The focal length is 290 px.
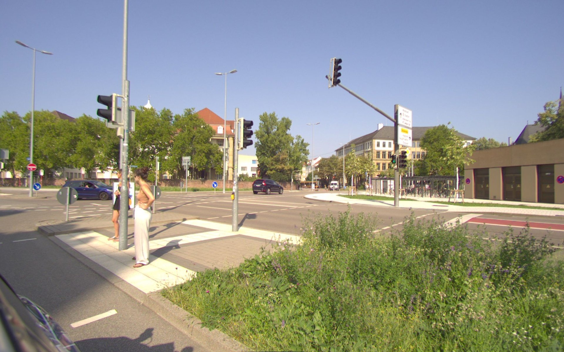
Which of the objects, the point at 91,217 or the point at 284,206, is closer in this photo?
the point at 91,217

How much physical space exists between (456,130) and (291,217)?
53.9ft

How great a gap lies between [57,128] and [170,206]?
71799 millimetres

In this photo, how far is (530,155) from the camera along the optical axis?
74.6 ft

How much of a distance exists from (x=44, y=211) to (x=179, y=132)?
65.1 m

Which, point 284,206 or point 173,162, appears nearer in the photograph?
point 284,206

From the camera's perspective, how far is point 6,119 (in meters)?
72.2

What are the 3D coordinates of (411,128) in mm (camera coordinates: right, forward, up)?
(8611, 18839, 2939)

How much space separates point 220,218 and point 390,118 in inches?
465

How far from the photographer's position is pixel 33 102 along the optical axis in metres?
24.7

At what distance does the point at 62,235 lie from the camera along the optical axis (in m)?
7.78

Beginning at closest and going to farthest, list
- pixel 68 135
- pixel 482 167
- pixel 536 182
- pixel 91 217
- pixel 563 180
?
pixel 91 217 → pixel 563 180 → pixel 536 182 → pixel 482 167 → pixel 68 135

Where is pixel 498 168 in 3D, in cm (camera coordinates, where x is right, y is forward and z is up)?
(1922, 2551, 52)

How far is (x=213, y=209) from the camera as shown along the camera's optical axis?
15.3m

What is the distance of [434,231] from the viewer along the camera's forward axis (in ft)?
28.0

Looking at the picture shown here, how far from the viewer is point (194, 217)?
36.5 feet

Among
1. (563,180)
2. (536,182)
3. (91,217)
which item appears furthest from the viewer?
(536,182)

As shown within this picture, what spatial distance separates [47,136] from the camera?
214ft

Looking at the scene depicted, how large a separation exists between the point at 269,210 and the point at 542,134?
77.3 meters

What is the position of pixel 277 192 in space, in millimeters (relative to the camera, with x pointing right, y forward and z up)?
(-32, 33068, -1914)

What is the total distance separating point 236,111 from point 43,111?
3395 inches

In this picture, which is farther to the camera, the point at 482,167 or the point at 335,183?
the point at 335,183

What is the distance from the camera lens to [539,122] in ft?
211
